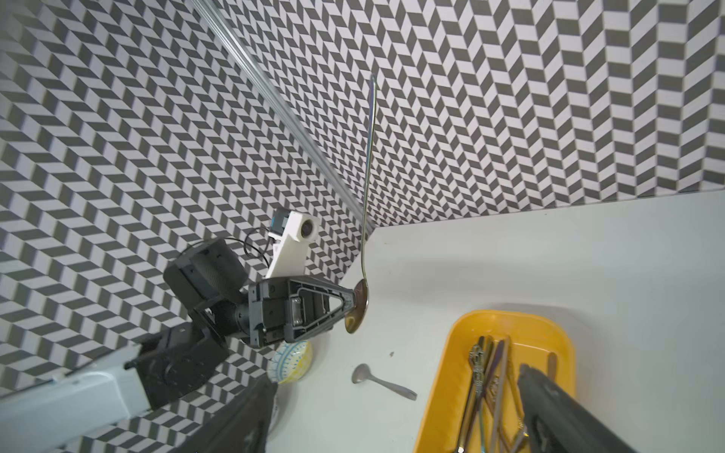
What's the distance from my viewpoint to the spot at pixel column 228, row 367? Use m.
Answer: Somewhere near 0.624m.
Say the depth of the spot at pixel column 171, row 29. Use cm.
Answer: Maybe 59.2cm.
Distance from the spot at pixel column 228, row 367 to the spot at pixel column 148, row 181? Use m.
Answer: Looks like 0.444m.
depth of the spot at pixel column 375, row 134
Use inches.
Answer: 25.8in or so.
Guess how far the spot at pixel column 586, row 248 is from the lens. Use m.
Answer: About 0.437m from the camera.
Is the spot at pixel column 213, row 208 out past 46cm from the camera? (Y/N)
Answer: Y
